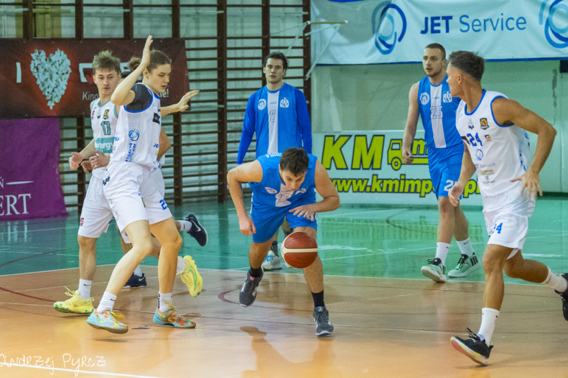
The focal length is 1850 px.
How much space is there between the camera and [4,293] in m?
15.0

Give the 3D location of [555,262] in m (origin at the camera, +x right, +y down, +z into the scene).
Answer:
(2.51, 0.68, 17.11)

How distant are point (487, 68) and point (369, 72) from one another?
3.35 metres

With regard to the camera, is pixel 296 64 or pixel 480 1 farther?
pixel 296 64

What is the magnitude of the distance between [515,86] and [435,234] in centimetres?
1169

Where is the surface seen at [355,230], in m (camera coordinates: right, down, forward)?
(0.91, 0.52, 23.37)

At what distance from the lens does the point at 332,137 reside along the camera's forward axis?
3115 centimetres

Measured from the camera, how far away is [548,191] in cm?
3253

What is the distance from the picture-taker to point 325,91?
121 feet

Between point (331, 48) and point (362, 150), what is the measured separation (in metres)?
5.02

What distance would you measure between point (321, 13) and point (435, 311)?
73.0 feet

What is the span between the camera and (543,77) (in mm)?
32603

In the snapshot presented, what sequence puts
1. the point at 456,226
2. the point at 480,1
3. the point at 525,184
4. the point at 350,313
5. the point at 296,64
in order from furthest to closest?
the point at 296,64, the point at 480,1, the point at 456,226, the point at 350,313, the point at 525,184

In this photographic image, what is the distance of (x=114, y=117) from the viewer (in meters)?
13.4

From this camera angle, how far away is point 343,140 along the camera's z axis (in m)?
30.9

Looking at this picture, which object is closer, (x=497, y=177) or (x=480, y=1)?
(x=497, y=177)

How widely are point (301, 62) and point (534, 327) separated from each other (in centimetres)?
2483

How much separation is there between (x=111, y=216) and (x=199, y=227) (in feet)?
10.7

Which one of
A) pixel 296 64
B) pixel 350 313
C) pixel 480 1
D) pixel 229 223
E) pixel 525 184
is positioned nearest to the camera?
pixel 525 184

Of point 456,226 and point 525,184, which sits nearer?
point 525,184

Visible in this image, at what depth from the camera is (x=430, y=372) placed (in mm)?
9601

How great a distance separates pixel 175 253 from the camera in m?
12.3

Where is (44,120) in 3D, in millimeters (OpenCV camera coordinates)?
(-3598, -1035, 27827)
